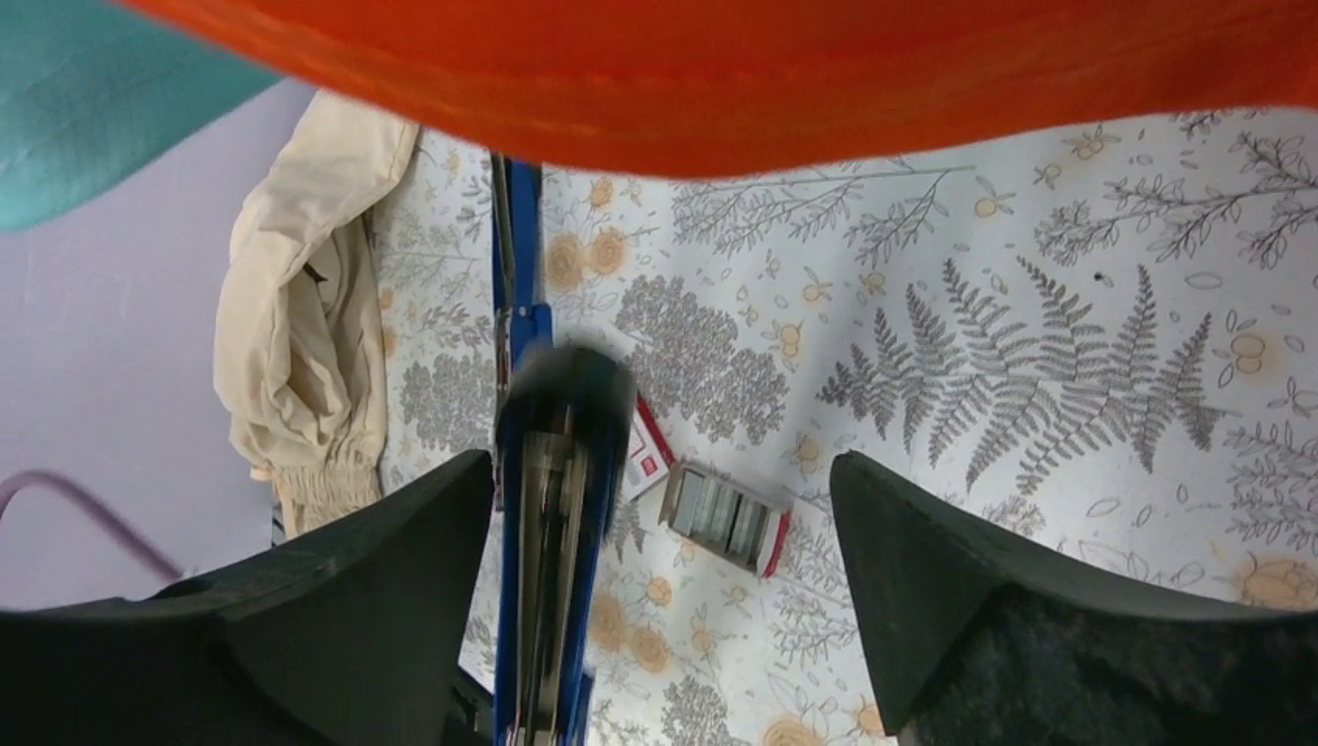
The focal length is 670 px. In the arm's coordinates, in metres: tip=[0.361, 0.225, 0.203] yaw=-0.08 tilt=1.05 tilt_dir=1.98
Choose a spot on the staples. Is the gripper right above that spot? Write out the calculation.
Staples: pixel (718, 512)
Going straight down, the gripper lands at: (945, 418)
Gap right in the image ~ -0.120 m
Gap up in the image ~ -0.056 m
Image right, in the arm's axes = (cos(yaw), sin(yaw)) = (cos(-0.08), sin(-0.08)) = (0.997, -0.080)
Image up, in the arm's axes = (-sin(yaw), cos(yaw)) = (0.080, 0.997)
Move = gap right * image right + gap up * image up = -0.120 * (0.997, -0.080) + (-0.056) * (0.080, 0.997) = (-0.124, -0.046) m
Target = tip + move = (0.361, 0.225) + (-0.124, -0.046) = (0.237, 0.179) m
Distance to move = sqrt((-0.124)**2 + (-0.046)**2) = 0.132 m
Lined up (within 0.02 m)? 0.132 >= 0.02, so no
